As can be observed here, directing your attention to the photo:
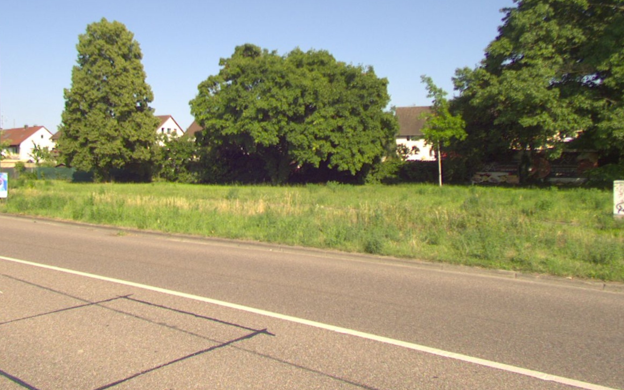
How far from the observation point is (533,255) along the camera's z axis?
872 centimetres

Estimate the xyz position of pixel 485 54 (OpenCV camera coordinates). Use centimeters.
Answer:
(1093, -880, 3601)

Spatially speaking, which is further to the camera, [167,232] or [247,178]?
[247,178]

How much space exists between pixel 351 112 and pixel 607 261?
30.0 metres

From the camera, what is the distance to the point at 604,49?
3103 centimetres

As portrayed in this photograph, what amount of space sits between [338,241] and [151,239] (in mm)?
4583

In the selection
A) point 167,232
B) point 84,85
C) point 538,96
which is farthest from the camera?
point 84,85

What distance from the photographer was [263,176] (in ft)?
163

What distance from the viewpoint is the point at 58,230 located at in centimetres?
1317

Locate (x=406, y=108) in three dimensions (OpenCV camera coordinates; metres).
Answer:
(13.75, -12.56, 81.73)

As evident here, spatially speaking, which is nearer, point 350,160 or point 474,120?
point 350,160

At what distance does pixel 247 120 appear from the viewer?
35795 millimetres

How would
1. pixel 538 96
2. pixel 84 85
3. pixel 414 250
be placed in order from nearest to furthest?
1. pixel 414 250
2. pixel 538 96
3. pixel 84 85

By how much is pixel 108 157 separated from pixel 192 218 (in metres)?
34.8

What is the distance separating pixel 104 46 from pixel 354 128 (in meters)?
23.9

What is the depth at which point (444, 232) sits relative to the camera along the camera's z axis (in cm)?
1011

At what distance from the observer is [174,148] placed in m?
50.1

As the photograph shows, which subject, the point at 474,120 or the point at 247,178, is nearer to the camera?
the point at 474,120

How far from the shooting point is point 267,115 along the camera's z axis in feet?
129

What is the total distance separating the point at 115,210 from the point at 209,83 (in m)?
28.7

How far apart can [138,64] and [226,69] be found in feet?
29.5

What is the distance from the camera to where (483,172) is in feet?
149

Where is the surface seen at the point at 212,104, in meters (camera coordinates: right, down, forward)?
(-7.28, -6.44, 38.36)
